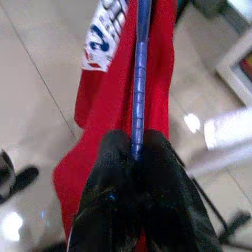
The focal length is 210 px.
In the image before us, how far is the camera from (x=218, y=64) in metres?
1.138

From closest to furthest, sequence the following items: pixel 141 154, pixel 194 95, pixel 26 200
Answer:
pixel 141 154
pixel 26 200
pixel 194 95

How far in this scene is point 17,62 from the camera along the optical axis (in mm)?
939

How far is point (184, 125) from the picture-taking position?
3.281 feet

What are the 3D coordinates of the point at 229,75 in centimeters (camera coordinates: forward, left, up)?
(111.8, -53.7, 26.3)

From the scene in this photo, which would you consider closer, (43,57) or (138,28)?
(138,28)

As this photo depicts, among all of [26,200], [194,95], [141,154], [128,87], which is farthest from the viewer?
[194,95]

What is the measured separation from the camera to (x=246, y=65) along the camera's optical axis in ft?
3.657

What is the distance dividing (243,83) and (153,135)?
118.4cm

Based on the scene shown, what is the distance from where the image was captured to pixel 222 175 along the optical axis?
95.9 cm

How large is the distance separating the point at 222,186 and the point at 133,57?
3.201ft

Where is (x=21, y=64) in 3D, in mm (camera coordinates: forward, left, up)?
(936, 470, 275)

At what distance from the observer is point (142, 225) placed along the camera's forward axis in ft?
0.218

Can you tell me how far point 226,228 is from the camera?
2.827 feet

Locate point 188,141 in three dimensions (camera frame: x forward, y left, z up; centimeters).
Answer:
(97.4, -28.0, -6.8)

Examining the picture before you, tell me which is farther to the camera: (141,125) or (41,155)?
(41,155)

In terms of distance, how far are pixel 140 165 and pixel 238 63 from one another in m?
1.182

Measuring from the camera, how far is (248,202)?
3.055 feet

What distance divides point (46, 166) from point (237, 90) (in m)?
1.003

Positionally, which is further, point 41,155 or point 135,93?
point 41,155

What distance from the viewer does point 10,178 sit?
21.07 inches

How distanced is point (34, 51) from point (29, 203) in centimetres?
67.5
